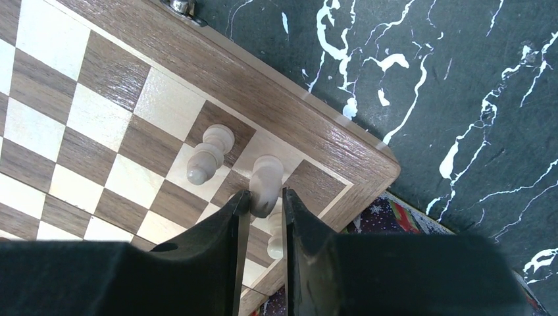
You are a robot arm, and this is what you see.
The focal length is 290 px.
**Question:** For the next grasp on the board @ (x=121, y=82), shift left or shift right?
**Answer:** left

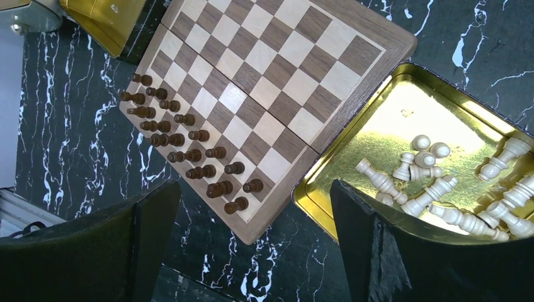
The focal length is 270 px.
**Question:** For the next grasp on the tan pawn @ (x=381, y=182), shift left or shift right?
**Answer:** right

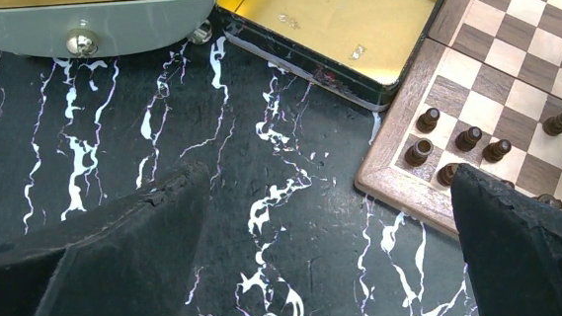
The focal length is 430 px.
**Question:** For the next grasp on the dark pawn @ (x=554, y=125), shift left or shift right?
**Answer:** right

